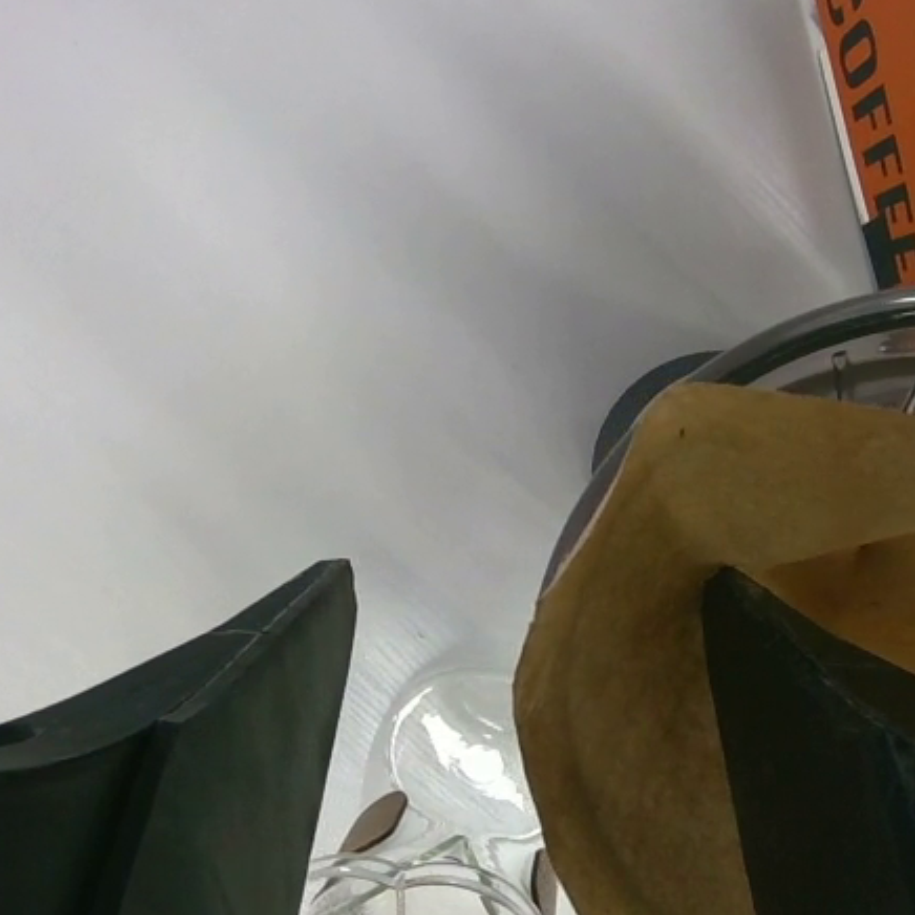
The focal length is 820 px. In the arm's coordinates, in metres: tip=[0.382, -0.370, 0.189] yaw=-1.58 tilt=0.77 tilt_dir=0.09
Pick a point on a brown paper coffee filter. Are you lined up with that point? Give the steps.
Brown paper coffee filter: at (892, 525)
Going straight down, the gripper lands at: (573, 487)
Gap right in the picture ≈ 0.056 m
Gap up in the picture ≈ 0.017 m (as if seen from straight overhead; perspective puts the point's pixel below the landing spot)
Picture right, in the arm's axes = (cos(yaw), sin(yaw)) = (cos(-1.58), sin(-1.58)) = (-0.009, -1.000)
Picture up, in the arm's axes = (-sin(yaw), cos(yaw)) = (1.000, -0.009)
Move = gap right × picture right + gap up × picture up = 0.056 × (-0.009, -1.000) + 0.017 × (1.000, -0.009) = (0.016, -0.056) m
Target = tip + move = (0.382, -0.370) + (0.016, -0.056) = (0.398, -0.426) m
Length of the move = √(0.016² + (-0.056)²) = 0.058 m
Lined up (within 0.02 m)? 0.058 ≥ 0.02, so no
